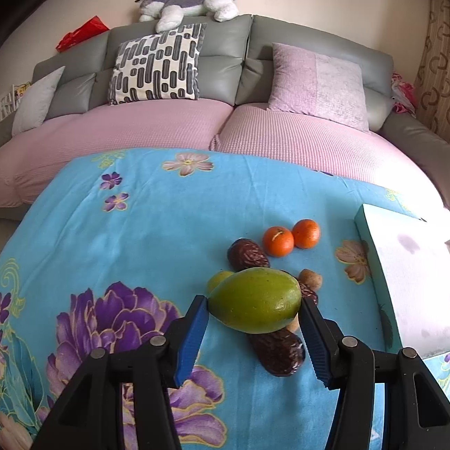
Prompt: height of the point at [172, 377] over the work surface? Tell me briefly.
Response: Its height is 4.1 inches.

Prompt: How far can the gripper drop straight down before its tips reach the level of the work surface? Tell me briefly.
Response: The drop is 2.6 inches.

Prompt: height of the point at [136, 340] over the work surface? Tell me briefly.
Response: It's 0.0 inches up.

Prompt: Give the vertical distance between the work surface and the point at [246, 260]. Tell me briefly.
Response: It's 0.7 inches up.

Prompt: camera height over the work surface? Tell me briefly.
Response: It's 7.4 inches up.

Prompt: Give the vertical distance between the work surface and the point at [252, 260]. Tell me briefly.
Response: Its height is 0.7 inches.

